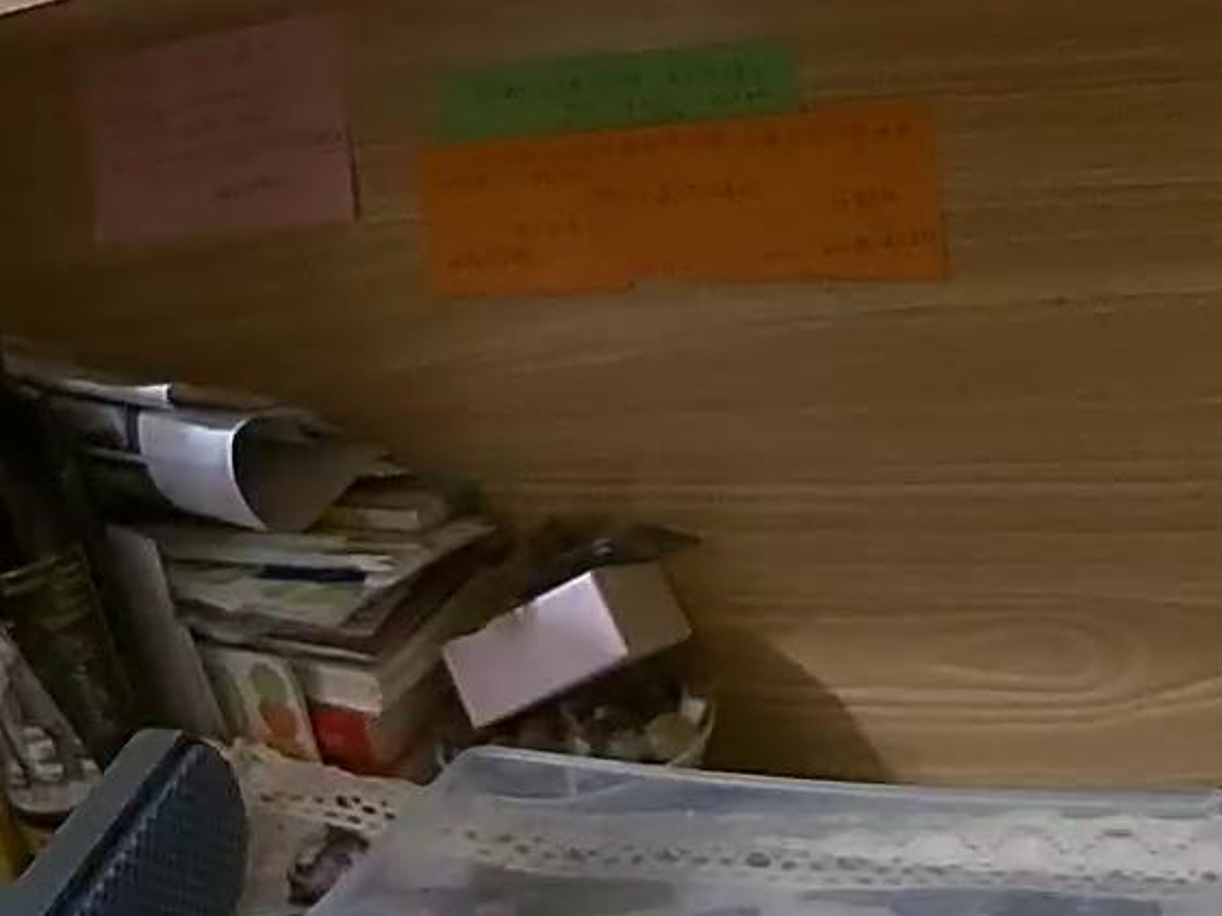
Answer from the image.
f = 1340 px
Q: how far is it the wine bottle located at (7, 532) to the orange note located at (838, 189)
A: Approximately 12.4in.
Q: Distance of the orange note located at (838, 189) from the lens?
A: Approximately 18.8in.
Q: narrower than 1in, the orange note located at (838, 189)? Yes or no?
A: No.
